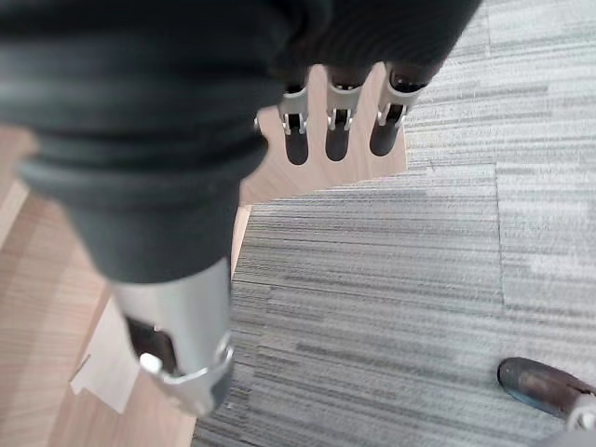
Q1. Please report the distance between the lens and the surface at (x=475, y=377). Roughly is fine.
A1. about 468 millimetres

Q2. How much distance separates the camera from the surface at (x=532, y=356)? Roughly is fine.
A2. about 452 millimetres

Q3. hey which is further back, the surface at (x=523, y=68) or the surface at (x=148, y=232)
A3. the surface at (x=523, y=68)

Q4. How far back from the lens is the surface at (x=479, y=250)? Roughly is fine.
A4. about 538 millimetres

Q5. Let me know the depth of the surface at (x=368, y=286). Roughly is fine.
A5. about 578 millimetres

